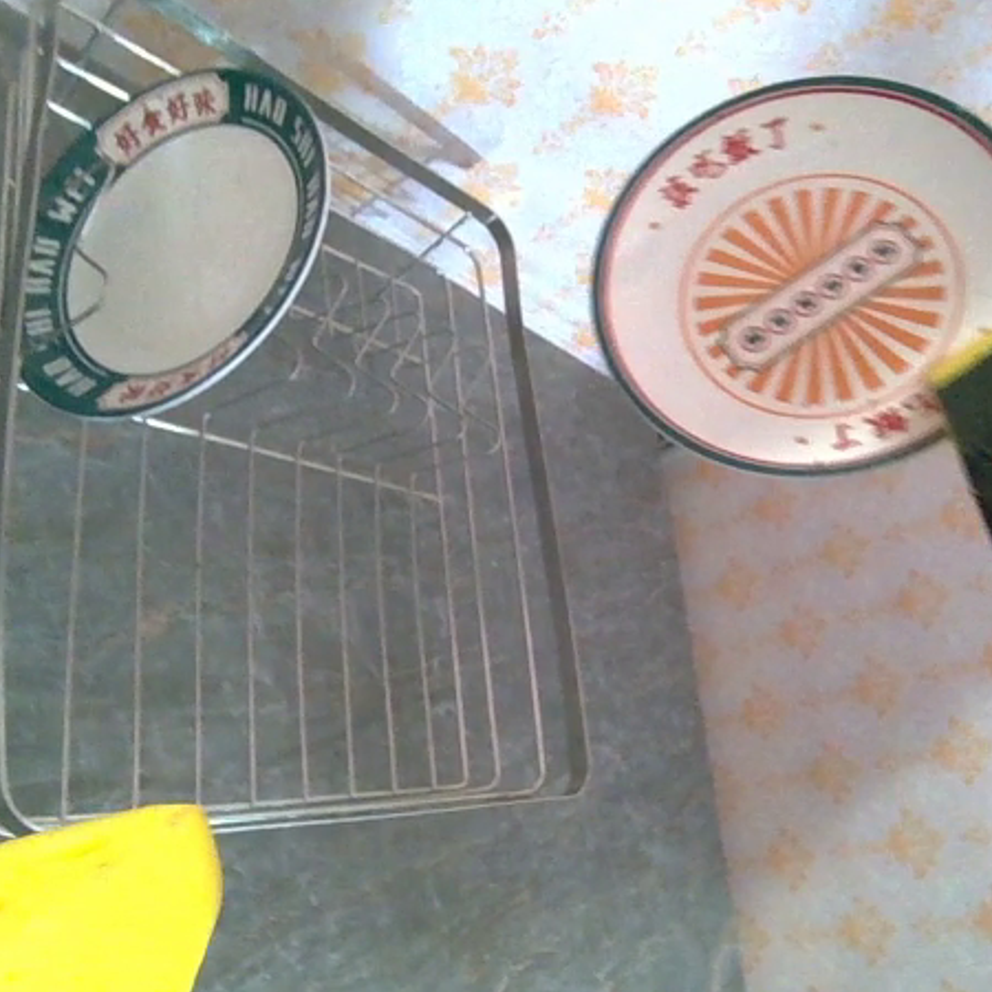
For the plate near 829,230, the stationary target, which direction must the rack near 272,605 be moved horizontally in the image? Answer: Right.
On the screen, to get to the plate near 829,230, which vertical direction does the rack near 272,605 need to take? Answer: Up.
